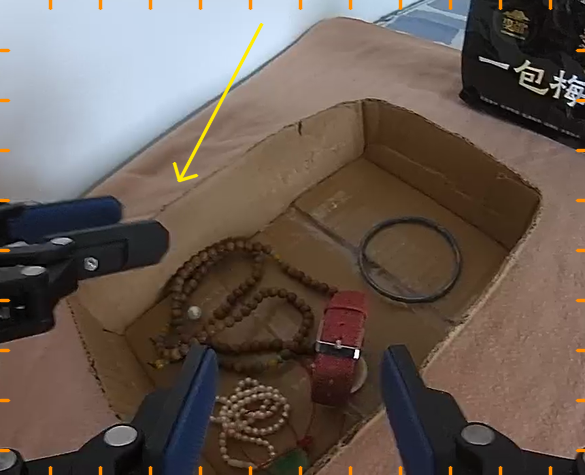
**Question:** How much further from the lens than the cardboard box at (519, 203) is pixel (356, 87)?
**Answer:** Taking the cardboard box at (519, 203) as the reference, pixel (356, 87) is farther away by 197 mm.

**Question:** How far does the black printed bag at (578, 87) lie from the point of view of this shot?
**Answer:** From the lens, the black printed bag at (578, 87) is about 303 mm away.

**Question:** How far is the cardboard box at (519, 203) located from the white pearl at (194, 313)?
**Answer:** Between the cardboard box at (519, 203) and the white pearl at (194, 313), the distance is 224 mm.

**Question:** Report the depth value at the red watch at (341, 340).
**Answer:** The red watch at (341, 340) is at a depth of 189 mm.

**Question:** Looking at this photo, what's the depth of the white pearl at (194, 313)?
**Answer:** From the viewpoint of this photo, the white pearl at (194, 313) is 265 mm away.

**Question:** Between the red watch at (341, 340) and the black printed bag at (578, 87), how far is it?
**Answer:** The vector from the black printed bag at (578, 87) to the red watch at (341, 340) has a length of 327 mm.

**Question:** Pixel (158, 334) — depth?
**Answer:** The estimated depth of pixel (158, 334) from the camera is 262 mm.

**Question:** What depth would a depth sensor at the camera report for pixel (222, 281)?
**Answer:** From where the picture was taken, pixel (222, 281) is about 287 mm away.

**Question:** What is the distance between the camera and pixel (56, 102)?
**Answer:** The z-distance from the camera to pixel (56, 102) is 336 mm.

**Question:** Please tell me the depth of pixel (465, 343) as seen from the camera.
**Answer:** In camera coordinates, pixel (465, 343) has a depth of 237 mm.

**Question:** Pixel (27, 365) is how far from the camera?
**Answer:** The distance from the camera to pixel (27, 365) is 269 mm.

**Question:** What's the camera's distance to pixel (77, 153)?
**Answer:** The estimated depth of pixel (77, 153) from the camera is 378 mm.

